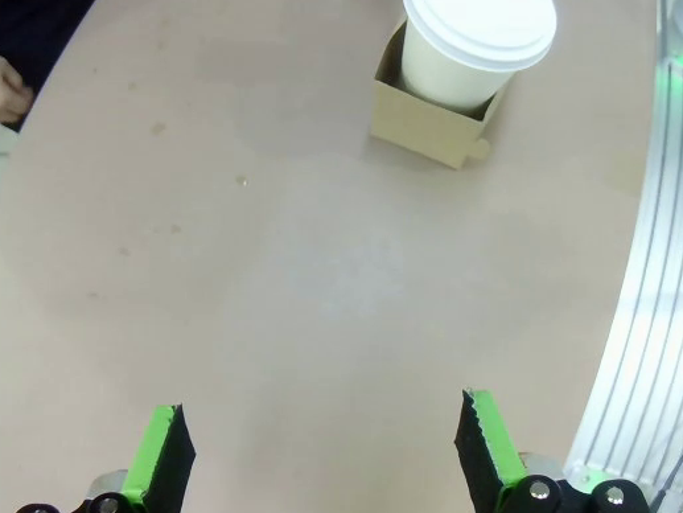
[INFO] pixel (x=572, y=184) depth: 39.6 centimetres
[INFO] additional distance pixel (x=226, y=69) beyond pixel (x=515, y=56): 18.8 centimetres
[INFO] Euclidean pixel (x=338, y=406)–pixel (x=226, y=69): 31.8 centimetres
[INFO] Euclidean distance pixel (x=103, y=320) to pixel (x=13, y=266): 12.2 centimetres
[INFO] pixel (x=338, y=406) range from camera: 37.0 centimetres
